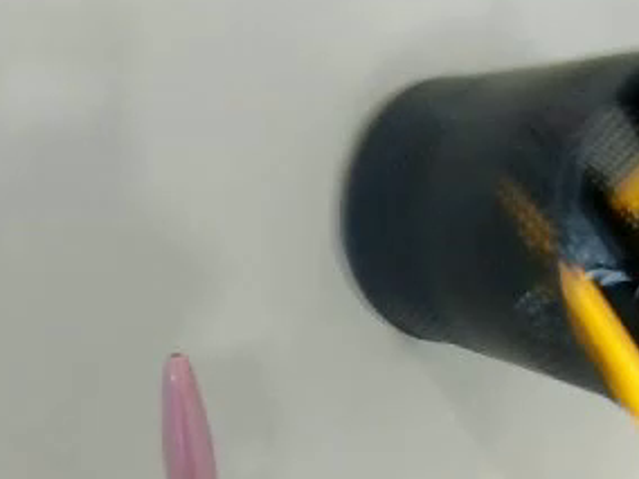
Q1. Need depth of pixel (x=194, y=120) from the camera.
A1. Pixel (x=194, y=120) appears at a camera distance of 21.7 centimeters.

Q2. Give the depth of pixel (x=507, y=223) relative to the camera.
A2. The camera sees pixel (x=507, y=223) at a depth of 16.4 centimeters.

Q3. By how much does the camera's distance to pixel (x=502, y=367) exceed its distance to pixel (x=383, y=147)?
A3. The depth of pixel (x=502, y=367) exceeds that of pixel (x=383, y=147) by 4.3 centimeters.

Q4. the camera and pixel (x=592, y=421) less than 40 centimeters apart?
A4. yes

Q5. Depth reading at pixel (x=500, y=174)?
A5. Pixel (x=500, y=174) has a depth from the camera of 16.8 centimeters.

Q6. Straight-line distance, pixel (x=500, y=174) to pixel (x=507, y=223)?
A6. The straight-line distance between pixel (x=500, y=174) and pixel (x=507, y=223) is 1.1 centimeters.

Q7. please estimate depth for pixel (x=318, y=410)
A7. Pixel (x=318, y=410) sits 23.9 centimeters from the camera.

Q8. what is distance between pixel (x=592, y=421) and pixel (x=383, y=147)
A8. Pixel (x=383, y=147) lies at a distance from pixel (x=592, y=421) of about 13.7 centimeters.

